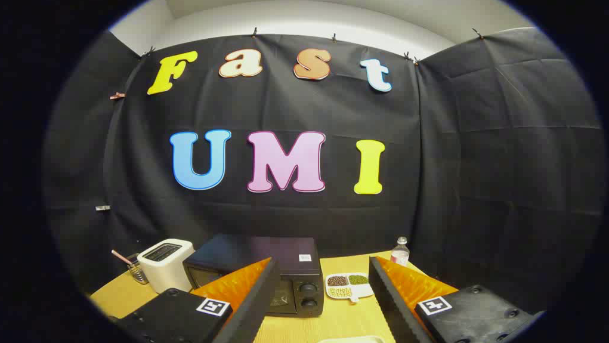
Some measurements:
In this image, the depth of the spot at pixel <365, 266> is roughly 653 millimetres.
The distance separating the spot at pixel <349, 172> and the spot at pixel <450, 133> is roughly 677 millimetres.
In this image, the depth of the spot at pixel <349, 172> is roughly 961 millimetres.
